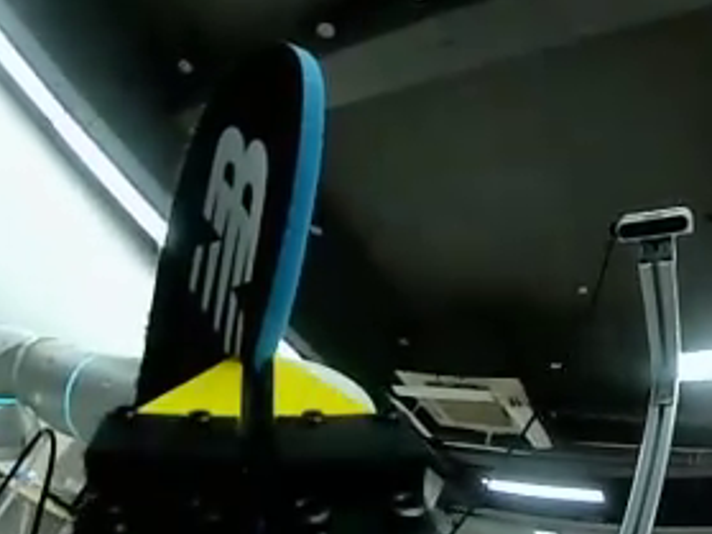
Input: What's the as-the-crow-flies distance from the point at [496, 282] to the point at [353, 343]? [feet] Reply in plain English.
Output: About 4.2 ft, straight-line.
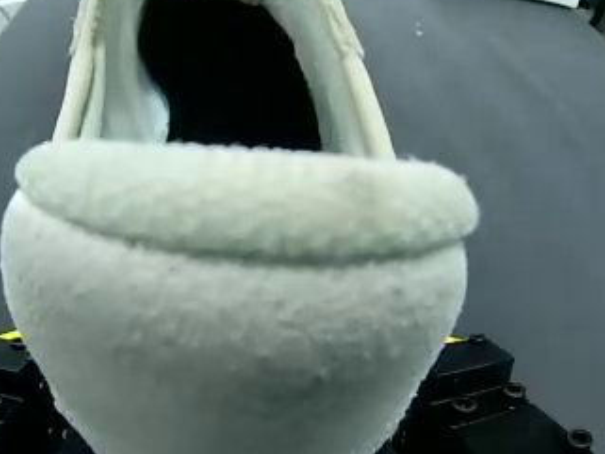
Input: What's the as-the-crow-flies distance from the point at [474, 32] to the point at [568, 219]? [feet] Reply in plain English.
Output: About 0.6 ft, straight-line.
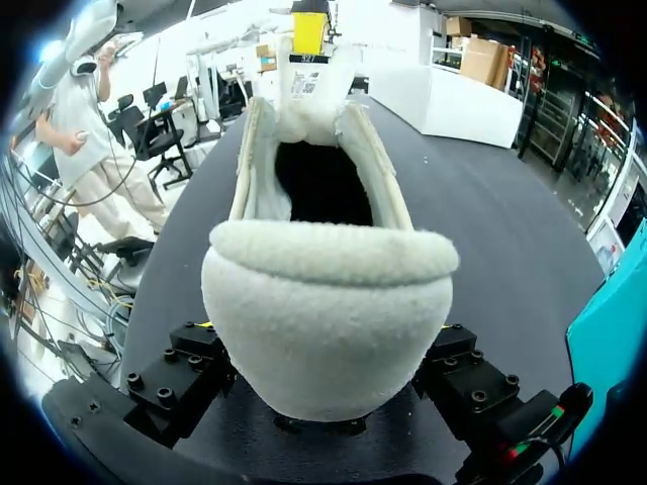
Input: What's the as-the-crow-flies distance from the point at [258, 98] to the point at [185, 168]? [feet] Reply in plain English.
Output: About 6.5 ft, straight-line.
